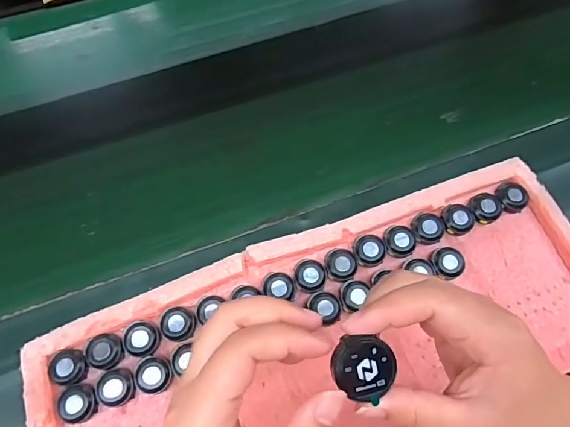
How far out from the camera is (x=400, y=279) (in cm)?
21.3

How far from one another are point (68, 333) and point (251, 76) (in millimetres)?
365

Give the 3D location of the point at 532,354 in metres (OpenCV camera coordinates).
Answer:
(0.112, 0.064, 0.187)

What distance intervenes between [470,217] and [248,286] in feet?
0.72

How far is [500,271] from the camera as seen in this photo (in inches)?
15.56

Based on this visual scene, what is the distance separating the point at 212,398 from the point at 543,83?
0.54 metres

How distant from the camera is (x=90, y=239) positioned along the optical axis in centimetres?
44.2

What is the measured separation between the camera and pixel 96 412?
353 mm

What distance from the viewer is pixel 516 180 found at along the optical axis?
41.9 cm

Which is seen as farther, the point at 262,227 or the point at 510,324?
the point at 262,227

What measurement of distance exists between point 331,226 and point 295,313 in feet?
0.65

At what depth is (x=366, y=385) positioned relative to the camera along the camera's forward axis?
0.19 m

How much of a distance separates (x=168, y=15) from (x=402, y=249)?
0.44 m

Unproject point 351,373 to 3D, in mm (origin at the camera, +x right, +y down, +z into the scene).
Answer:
(30, 73, 192)

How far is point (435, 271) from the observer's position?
384mm

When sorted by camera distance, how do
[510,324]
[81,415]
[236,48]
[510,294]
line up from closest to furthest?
[510,324]
[81,415]
[510,294]
[236,48]

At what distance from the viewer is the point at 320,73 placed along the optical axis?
54.7 centimetres

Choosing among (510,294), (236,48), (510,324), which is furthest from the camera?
(236,48)

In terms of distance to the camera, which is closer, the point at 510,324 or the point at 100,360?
the point at 510,324

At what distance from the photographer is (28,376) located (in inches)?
14.08

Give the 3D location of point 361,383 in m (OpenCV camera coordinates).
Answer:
(0.035, 0.077, 0.192)

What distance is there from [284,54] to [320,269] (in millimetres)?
304

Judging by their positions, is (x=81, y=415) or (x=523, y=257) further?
(x=523, y=257)
